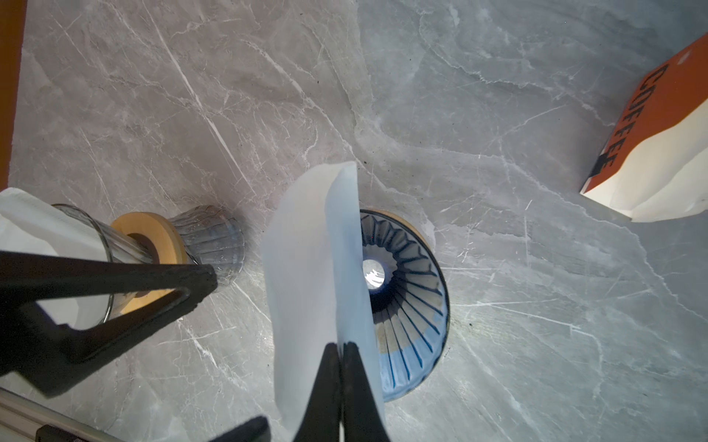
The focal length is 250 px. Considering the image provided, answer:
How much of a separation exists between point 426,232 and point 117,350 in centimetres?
27.0

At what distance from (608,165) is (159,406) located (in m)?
0.622

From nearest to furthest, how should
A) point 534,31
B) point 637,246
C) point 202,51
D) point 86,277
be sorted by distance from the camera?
point 86,277 < point 637,246 < point 534,31 < point 202,51

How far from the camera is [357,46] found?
1.028 ft

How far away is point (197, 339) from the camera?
356 millimetres

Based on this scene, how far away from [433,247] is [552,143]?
16.2cm

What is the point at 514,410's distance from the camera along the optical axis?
0.269m

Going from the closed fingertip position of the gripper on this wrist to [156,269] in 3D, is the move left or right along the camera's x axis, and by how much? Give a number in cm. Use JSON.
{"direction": "left", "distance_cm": 8.3}

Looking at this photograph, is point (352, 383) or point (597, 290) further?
point (597, 290)

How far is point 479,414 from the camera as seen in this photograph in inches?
10.88

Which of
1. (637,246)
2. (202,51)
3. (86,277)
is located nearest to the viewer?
(86,277)

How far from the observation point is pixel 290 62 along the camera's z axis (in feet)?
1.090

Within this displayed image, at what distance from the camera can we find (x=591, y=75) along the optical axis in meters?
0.259

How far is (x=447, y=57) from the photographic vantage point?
29.0 centimetres

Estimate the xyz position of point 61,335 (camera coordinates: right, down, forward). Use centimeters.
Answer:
(-12.2, 4.9, 10.6)

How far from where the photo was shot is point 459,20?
0.288 m

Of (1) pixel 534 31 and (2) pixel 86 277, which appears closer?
(2) pixel 86 277

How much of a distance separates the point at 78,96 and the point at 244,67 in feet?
1.020

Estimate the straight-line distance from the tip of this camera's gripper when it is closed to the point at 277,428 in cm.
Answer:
32.9

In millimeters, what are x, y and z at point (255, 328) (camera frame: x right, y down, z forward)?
(-122, 145, 337)

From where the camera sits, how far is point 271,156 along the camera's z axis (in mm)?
336

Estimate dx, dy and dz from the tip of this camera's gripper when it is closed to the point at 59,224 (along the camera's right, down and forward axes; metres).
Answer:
(-0.198, -0.043, 0.078)

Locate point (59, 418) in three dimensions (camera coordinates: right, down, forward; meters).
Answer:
(-0.472, 0.317, 0.410)

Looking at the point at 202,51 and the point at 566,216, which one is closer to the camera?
the point at 566,216

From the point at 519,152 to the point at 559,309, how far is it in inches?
6.37

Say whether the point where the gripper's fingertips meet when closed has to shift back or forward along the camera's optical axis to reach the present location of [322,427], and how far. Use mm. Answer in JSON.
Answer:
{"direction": "back", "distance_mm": 35}

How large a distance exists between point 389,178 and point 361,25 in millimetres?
185
